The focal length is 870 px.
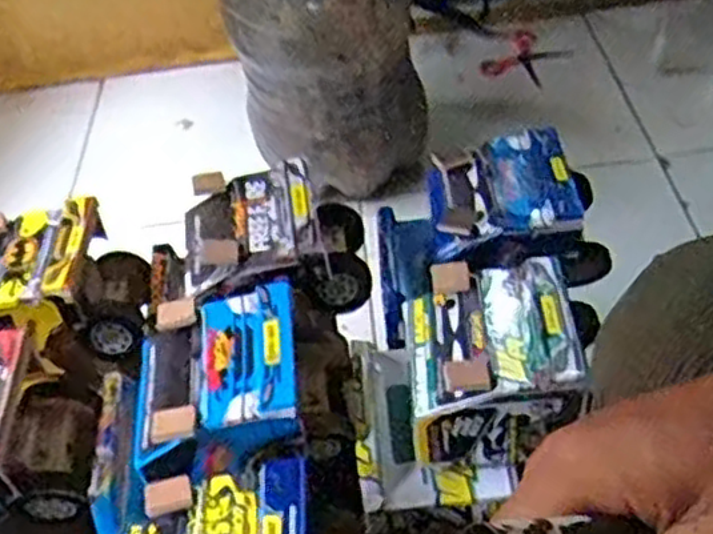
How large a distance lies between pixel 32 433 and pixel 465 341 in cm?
27.8

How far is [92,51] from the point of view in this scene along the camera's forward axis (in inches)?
53.30

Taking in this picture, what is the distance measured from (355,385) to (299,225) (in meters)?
0.12

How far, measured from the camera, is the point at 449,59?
1.30 m

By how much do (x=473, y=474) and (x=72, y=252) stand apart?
1.003 ft

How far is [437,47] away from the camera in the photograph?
1.33 metres

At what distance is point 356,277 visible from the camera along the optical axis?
62.5 cm

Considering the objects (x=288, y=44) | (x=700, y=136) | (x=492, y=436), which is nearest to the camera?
(x=492, y=436)

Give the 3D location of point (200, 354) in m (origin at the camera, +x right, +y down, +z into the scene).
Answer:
(-0.096, 0.054, 0.542)

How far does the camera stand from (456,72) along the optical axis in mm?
1280

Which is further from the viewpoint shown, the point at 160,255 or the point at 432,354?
the point at 160,255

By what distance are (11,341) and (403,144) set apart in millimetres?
636

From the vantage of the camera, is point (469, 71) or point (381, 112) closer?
point (381, 112)

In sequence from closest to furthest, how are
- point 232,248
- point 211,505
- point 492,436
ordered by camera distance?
1. point 211,505
2. point 492,436
3. point 232,248

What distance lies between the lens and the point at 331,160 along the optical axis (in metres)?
1.04

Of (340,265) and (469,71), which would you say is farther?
(469,71)

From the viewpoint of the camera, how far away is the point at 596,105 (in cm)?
122.3

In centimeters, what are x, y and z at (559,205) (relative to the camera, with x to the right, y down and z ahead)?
(13.8, -4.2, 58.4)

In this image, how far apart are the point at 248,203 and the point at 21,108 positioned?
2.778ft

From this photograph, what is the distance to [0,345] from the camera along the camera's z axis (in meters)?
0.55

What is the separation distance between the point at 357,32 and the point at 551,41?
46.0cm

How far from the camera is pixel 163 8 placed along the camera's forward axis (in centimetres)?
130.5

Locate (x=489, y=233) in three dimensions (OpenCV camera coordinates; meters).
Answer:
(0.092, -0.023, 0.594)
